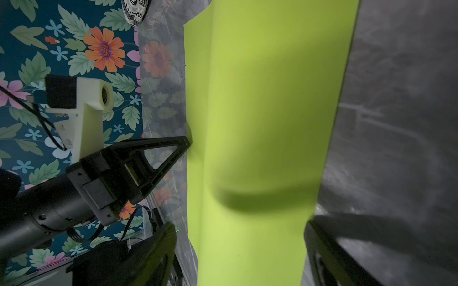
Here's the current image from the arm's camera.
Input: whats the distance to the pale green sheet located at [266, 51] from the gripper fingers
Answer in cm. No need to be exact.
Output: 10
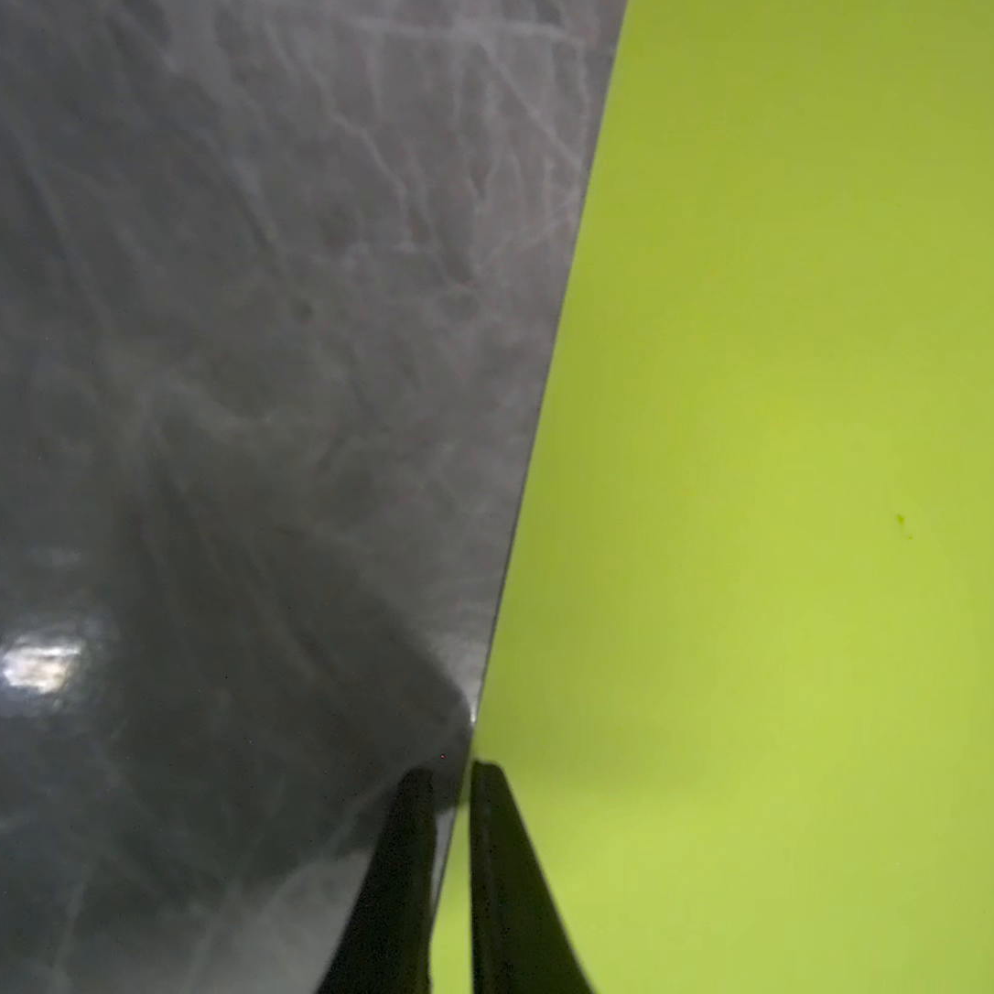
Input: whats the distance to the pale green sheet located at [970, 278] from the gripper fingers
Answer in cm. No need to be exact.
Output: 12
